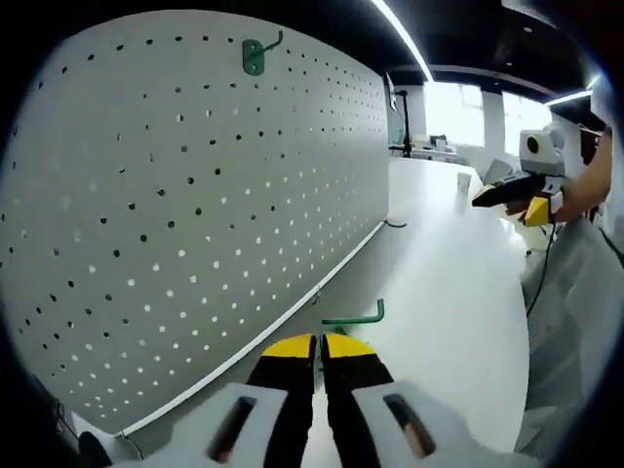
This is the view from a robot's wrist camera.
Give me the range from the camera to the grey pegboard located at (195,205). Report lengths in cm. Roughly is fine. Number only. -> 14
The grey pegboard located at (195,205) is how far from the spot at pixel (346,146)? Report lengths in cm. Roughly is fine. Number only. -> 24
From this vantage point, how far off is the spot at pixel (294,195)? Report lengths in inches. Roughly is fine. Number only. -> 9
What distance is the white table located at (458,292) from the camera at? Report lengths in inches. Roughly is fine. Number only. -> 10
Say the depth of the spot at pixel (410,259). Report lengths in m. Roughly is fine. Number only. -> 0.36
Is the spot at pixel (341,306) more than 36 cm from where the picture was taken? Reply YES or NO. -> NO
